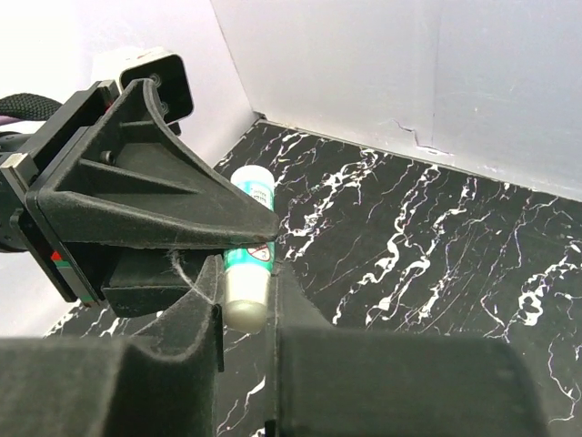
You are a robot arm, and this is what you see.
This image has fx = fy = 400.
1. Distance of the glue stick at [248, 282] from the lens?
Estimated at 12.6cm.
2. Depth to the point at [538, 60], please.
About 46.3cm.
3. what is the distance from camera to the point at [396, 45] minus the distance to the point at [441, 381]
The point at [396, 45] is farther by 52.7cm.
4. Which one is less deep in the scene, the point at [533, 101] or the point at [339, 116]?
The point at [533, 101], I think.
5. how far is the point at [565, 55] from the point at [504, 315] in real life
~29.5cm
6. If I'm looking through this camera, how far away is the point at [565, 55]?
Depth: 44.5cm.
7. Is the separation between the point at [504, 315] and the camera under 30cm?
nope
